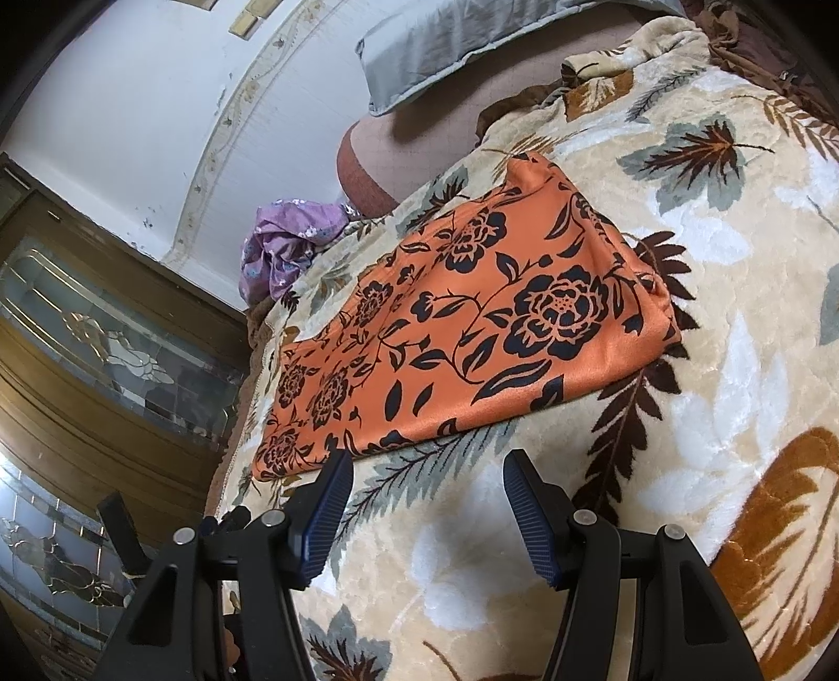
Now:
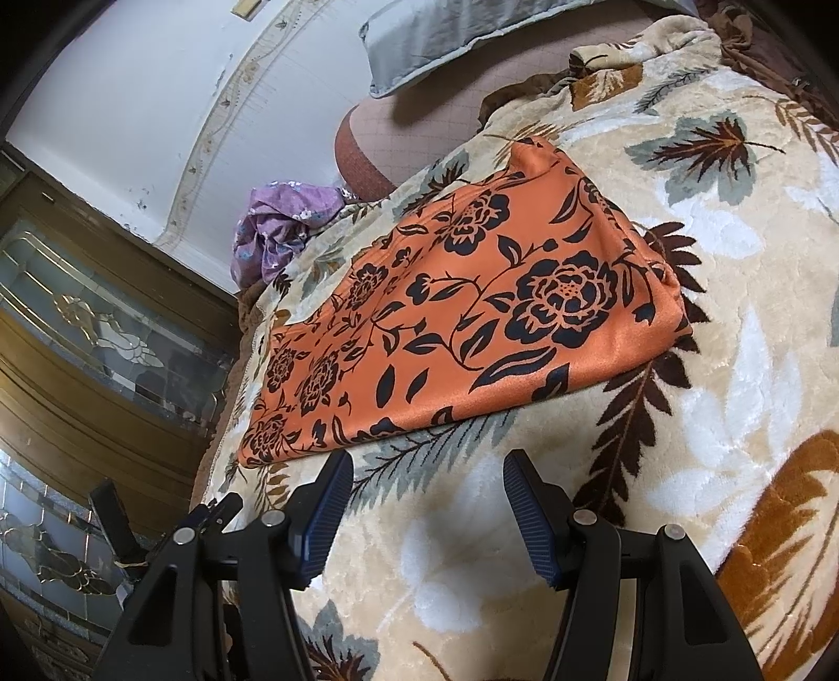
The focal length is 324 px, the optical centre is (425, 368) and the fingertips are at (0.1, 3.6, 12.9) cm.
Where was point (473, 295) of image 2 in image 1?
[474, 311]
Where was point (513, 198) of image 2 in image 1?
[509, 216]
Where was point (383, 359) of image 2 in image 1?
[390, 375]
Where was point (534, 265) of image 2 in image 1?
[531, 280]
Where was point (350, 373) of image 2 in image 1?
[359, 389]
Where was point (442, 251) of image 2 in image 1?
[443, 269]
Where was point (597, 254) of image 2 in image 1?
[589, 269]
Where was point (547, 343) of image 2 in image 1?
[543, 356]
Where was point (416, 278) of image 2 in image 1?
[420, 296]
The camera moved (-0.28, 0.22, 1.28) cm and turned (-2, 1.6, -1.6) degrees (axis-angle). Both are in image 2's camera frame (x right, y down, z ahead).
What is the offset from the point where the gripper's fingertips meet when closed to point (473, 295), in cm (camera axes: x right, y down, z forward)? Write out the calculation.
Same point in image 1: (474, 311)
Lens distortion: small
Corrected for the turn = (474, 311) rotated by (2, -1.6, 1.6) degrees = (467, 301)
Shift in x = 467 - 473 = -6 px, too small to triangulate
Depth by eye ≈ 21.3 cm
Right of the camera ≈ 3.3 cm
Down from the camera ≈ -4.9 cm
From the fingertips = (right, down, depth) - fingertips = (3.3, -4.9, 21.3) - (0.1, 3.6, 12.9) = (3.2, -8.5, 8.4) cm
Between the fingers? no
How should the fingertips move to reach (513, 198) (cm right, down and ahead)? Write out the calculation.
Same point in image 1: (509, 216)
Lens distortion: too large to triangulate
Depth by eye ≈ 21.8 cm
Right of the camera ≈ 6.7 cm
Down from the camera ≈ -13.1 cm
From the fingertips = (right, down, depth) - fingertips = (6.7, -13.1, 21.8) - (0.1, 3.6, 12.9) = (6.6, -16.7, 8.9) cm
Between the fingers? no
